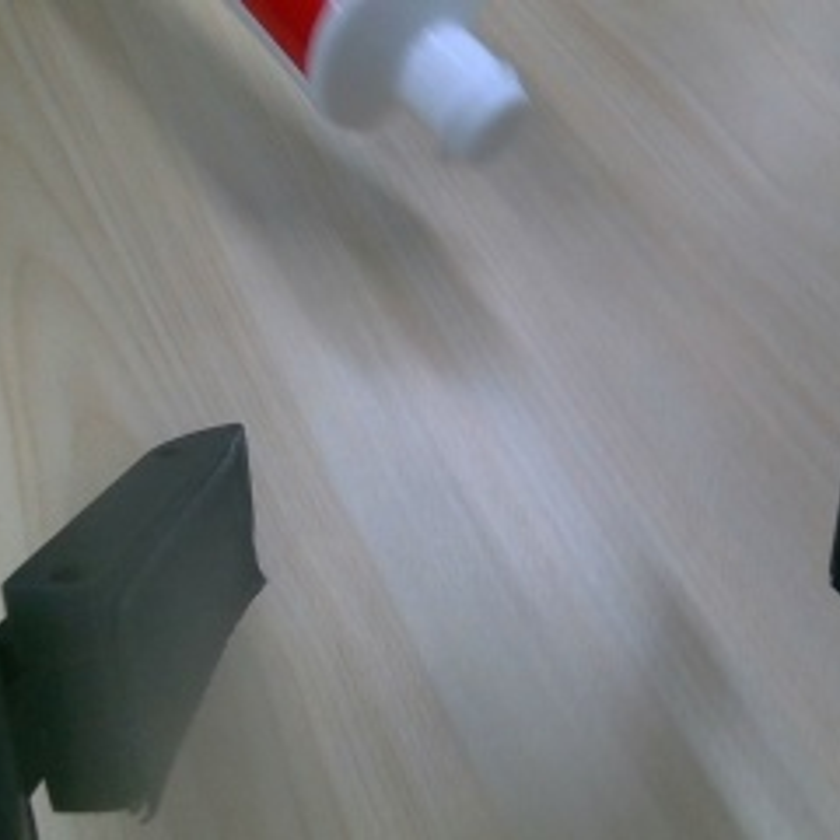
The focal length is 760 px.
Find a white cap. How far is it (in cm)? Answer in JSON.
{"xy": [463, 96], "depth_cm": 12.7}
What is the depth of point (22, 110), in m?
0.184
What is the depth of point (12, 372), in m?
0.152
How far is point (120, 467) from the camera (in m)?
0.144
